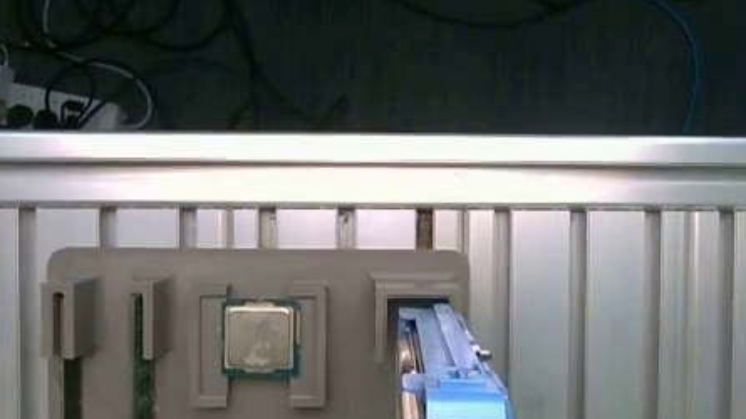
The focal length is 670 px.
| camera-to-processor chip distance | 31.3 cm |
| grip width for the processor chip | 3.5 cm |
